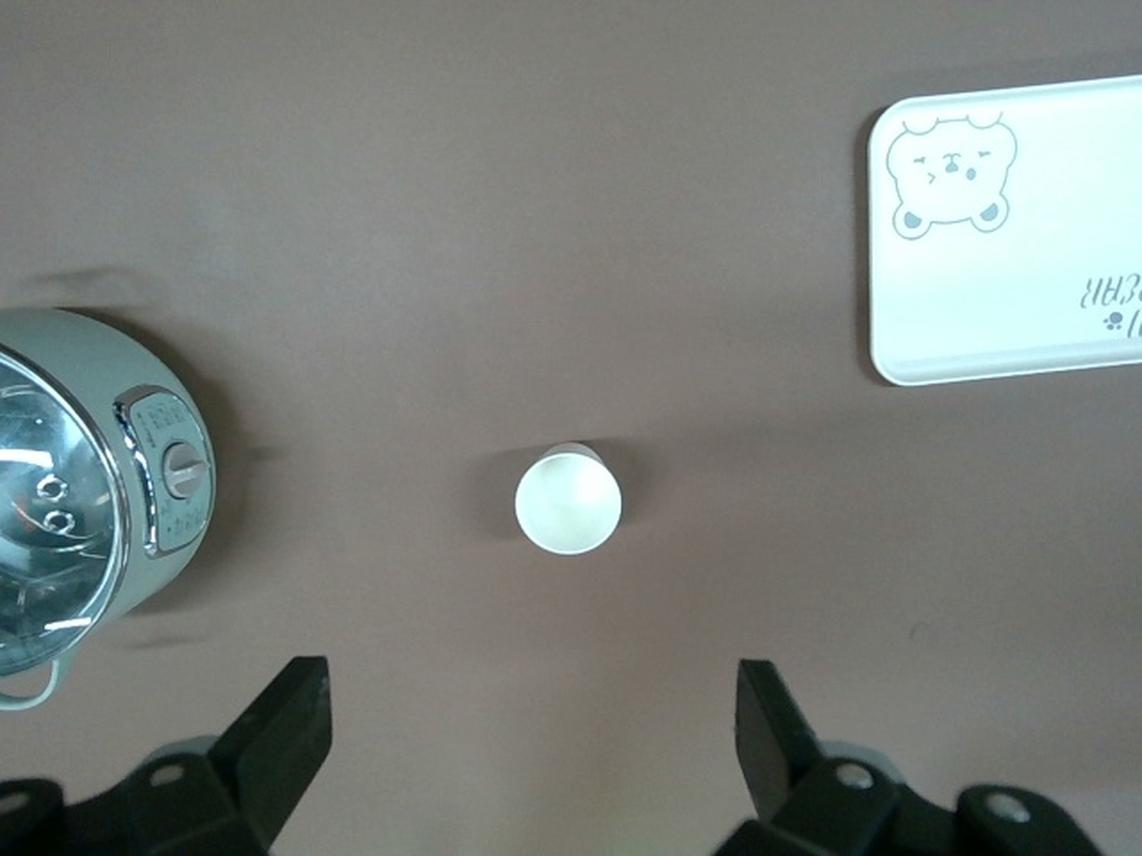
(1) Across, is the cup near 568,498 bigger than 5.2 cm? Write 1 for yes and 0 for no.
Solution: 1
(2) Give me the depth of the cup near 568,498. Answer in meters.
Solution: roughly 0.501 m
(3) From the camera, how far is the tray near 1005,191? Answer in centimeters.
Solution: roughly 54.3 cm
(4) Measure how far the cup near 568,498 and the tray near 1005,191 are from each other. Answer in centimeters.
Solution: roughly 42.3 cm
